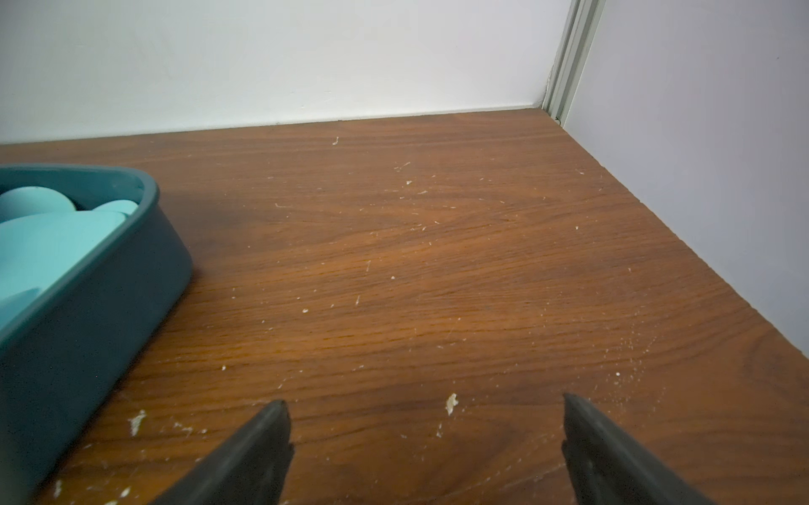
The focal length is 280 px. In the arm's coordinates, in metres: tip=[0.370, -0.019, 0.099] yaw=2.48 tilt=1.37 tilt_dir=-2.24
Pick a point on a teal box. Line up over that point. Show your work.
Teal box: at (110, 297)
Going straight down, the gripper lands at: (413, 496)
Error right in the image ≈ -0.180 m
Error up in the image ≈ 0.070 m
Image right, in the arm's axes = (cos(yaw), sin(yaw)) = (cos(2.48), sin(2.48)) = (-0.789, 0.614)
Image up, in the arm's axes = (-sin(yaw), cos(yaw)) = (-0.614, -0.789)
Move = error right * image right + error up * image up = -0.180 * (-0.789, 0.614) + 0.070 * (-0.614, -0.789) = (0.099, -0.166) m
Goal = tip + move = (0.370, -0.019) + (0.099, -0.166) = (0.469, -0.185) m
Length of the move = sqrt(0.099^2 + (-0.166)^2) = 0.193 m
Lined up to begin with (within 0.02 m)? 0.193 >= 0.02, so no
